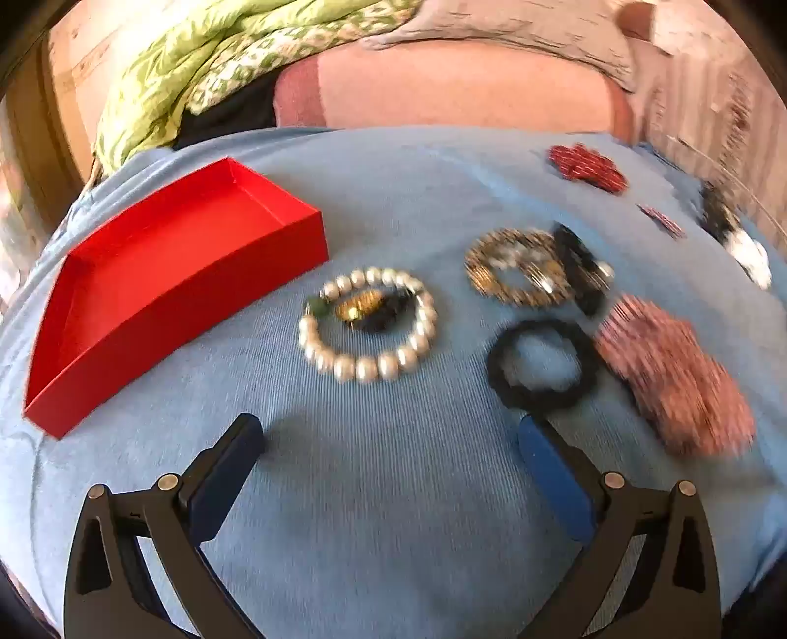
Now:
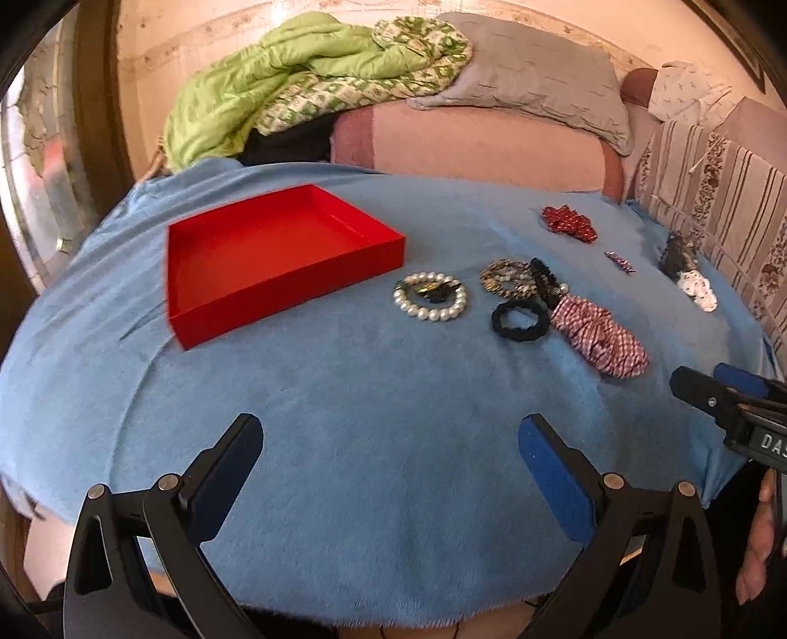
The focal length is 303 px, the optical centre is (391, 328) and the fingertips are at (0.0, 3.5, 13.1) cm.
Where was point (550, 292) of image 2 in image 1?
[587, 286]
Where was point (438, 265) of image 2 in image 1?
[388, 252]
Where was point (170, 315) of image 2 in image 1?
[31, 402]
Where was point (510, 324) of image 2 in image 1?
[526, 375]
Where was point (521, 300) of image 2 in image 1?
[543, 311]
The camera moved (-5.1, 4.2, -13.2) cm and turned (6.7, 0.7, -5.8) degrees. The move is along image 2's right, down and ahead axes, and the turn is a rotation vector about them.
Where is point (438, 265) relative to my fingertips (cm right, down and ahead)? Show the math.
In image 1: (388, 252)
Lens distortion: small
Corrected for the turn = (388, 252) rotated by (-6.7, -0.7, 5.8) degrees = (390, 289)
Disparity in x = 390 - 438 = -48 px
Pixels from centre = 390 - 391 = -1 px
Depth = (focal length * move right - pixels from centre * move ahead) / disparity = (303 * (-5.1) - (-1) * (-13.2)) / (-48) = (-1545.3 - 13.2) / (-48) = -1558.5 / (-48) = 32.5 cm
Right of the camera: about 5.2 cm
Down from the camera: about -7.0 cm
Offset = (right, down, depth) - fingertips = (5.2, -7.0, 32.5) - (0.0, 3.5, 13.1) = (5.2, -10.5, 19.4) cm
Between the fingers? no
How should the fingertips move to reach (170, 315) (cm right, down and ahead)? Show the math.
In image 1: (31, 402)
Lens distortion: too large to triangulate
Estimated depth: about 20.3 cm
Right of the camera: about -18.3 cm
Down from the camera: about -1.1 cm
Offset = (right, down, depth) - fingertips = (-18.3, -1.1, 20.3) - (0.0, 3.5, 13.1) = (-18.3, -4.6, 7.2) cm
Between the fingers? no
